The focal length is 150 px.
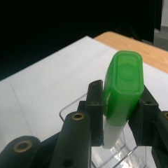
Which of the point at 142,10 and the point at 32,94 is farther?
the point at 142,10

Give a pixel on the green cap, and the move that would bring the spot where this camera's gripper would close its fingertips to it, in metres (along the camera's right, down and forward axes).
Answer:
(123, 87), offset (-0.002, -0.005, -0.037)

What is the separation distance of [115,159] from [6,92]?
346 millimetres

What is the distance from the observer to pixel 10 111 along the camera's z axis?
37.8cm

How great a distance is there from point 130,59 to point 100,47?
424mm

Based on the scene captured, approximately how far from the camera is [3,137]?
0.33 m

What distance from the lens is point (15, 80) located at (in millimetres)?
473

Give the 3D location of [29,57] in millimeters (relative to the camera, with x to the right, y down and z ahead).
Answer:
(-294, -148, 874)

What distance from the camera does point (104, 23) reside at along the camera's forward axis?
1106 mm

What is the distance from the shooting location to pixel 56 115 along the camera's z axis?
0.33 metres

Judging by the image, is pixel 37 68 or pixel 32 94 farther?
pixel 37 68

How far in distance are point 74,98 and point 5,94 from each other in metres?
0.20

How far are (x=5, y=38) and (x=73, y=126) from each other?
2.742 feet

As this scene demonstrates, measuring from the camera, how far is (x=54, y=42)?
92.7 centimetres

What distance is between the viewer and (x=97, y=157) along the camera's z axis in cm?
23.6

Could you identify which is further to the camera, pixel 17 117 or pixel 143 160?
pixel 17 117

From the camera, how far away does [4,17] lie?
0.74 m

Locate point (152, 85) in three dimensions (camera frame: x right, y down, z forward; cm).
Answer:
(14.6, 0.4, 31.0)
